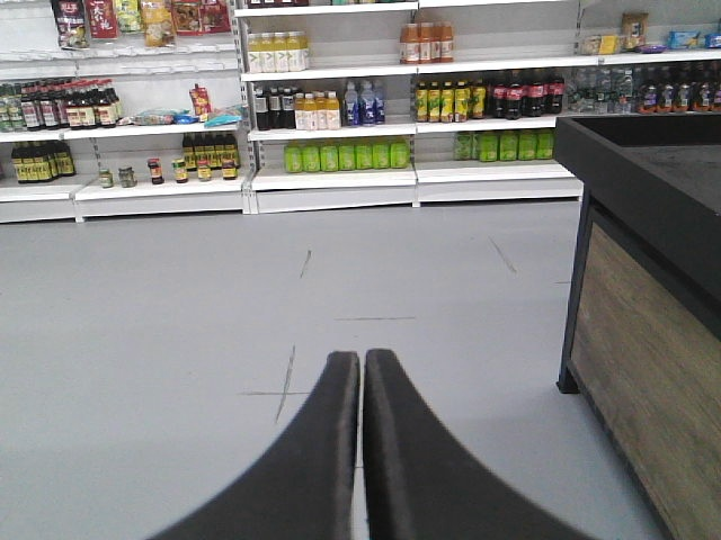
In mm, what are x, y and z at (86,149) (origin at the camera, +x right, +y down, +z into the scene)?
(-1571, -603, 3272)

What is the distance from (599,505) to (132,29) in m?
3.030

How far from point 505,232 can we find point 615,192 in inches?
63.72

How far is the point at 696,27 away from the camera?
302.2cm

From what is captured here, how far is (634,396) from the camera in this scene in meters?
1.132

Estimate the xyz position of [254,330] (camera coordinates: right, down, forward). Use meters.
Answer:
(-0.363, 0.274, 1.965)

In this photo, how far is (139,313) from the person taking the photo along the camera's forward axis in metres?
2.068

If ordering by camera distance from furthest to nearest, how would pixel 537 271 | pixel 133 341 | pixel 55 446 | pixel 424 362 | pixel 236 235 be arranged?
pixel 236 235, pixel 537 271, pixel 133 341, pixel 424 362, pixel 55 446

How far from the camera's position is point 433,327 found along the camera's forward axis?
1.943 m

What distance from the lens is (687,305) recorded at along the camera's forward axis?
0.936 m

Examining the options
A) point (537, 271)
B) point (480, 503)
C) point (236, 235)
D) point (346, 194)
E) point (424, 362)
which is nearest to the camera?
point (480, 503)

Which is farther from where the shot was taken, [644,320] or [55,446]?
[55,446]

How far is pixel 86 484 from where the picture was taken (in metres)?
1.354

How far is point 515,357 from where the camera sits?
1.719m

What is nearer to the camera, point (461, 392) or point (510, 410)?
point (510, 410)

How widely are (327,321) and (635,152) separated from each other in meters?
1.150

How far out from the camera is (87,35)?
3013 mm

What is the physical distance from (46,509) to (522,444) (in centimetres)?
110.8

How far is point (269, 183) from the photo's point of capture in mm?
3010

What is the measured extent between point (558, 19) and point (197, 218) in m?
2.200

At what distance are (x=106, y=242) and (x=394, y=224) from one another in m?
1.408

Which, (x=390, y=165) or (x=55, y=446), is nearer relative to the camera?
(x=55, y=446)

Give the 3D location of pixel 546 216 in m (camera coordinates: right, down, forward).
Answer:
(0.957, -0.182, 2.822)
